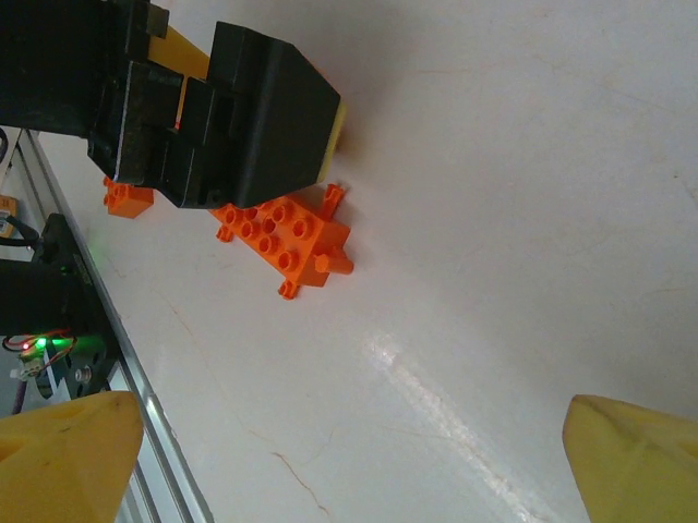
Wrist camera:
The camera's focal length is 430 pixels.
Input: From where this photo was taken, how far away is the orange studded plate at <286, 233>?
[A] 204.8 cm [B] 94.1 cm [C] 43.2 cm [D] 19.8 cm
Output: [D] 19.8 cm
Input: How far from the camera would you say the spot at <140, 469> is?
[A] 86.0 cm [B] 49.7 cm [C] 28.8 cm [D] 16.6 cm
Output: [C] 28.8 cm
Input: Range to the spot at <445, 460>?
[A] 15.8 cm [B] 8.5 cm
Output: [A] 15.8 cm
